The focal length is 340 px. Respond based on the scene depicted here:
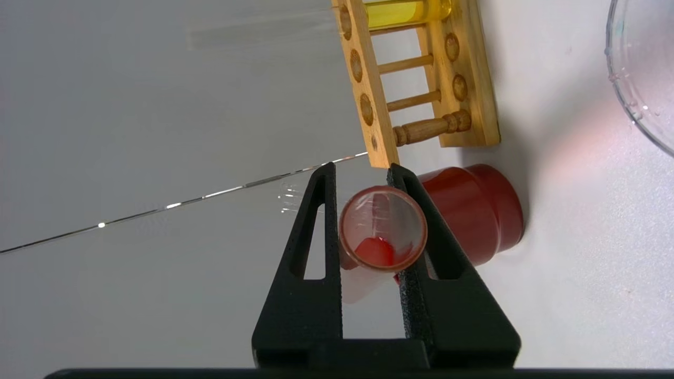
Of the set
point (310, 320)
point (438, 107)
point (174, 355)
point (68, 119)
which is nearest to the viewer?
point (310, 320)

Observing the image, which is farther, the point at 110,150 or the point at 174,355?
the point at 174,355

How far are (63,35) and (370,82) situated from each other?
36.5 cm

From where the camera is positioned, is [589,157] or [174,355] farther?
[174,355]

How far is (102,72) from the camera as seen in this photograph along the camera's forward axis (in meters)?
0.380

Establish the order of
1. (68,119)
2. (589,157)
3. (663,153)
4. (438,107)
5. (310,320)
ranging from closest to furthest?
(310,320)
(663,153)
(589,157)
(438,107)
(68,119)

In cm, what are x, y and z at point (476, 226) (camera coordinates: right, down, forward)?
(9.8, 2.7, 23.3)

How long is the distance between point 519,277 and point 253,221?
0.303 m

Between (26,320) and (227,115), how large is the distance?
337 millimetres

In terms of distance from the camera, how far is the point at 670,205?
14.9 centimetres

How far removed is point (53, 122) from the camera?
376 millimetres

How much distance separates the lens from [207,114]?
0.408 m

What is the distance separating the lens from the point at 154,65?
390 millimetres

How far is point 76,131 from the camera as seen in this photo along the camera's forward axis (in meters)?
0.382

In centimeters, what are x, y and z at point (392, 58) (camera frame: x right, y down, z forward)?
(6.6, -14.5, 38.1)

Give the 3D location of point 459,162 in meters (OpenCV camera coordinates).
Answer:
(0.113, -0.022, 0.306)

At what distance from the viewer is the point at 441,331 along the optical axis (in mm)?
68

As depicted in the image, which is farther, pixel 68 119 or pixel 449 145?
pixel 68 119

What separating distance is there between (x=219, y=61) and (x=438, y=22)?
0.264 metres

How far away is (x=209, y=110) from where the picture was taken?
1.338 feet

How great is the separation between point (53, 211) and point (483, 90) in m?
0.464

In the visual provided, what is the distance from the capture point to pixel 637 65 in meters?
0.114

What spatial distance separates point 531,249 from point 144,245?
0.411 metres
